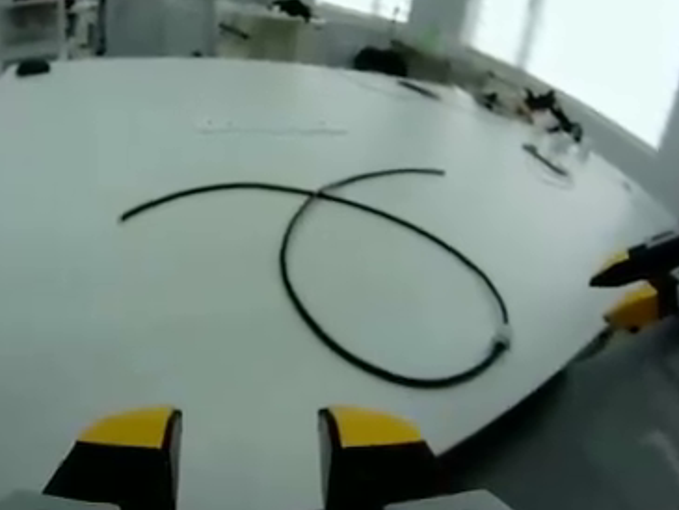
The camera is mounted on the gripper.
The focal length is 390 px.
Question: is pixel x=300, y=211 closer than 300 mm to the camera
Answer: nope

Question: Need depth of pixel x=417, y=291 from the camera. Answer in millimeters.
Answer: ~419 mm

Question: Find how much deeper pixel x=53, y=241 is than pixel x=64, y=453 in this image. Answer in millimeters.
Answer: ~133 mm

